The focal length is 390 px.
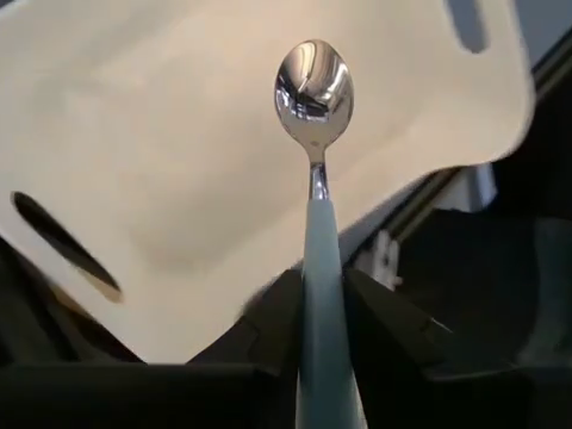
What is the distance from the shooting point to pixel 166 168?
7.72 inches

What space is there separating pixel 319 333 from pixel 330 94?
80 millimetres

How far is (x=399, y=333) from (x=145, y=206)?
15.2cm

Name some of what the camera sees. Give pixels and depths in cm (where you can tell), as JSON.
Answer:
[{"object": "white tray", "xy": [140, 156]}, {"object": "spoon", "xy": [314, 95], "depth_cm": 12.9}]

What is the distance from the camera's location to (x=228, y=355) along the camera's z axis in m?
0.060

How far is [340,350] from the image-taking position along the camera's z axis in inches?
3.37

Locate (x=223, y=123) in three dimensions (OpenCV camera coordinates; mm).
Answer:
(-32, -47, 200)

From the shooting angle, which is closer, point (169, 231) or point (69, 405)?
point (69, 405)

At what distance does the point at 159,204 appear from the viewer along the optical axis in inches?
7.60

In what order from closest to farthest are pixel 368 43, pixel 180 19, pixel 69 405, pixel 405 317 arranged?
pixel 69 405 → pixel 405 317 → pixel 180 19 → pixel 368 43

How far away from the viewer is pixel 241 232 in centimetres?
21.3

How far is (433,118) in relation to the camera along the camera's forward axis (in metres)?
0.215

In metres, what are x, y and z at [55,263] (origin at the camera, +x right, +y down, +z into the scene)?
(-0.088, 0.019, 0.146)

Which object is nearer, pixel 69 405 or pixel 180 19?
pixel 69 405

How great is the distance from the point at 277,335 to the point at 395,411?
2.5 centimetres

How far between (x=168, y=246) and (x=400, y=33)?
166mm

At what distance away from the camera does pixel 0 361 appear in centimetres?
14.7

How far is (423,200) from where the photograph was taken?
0.917 ft
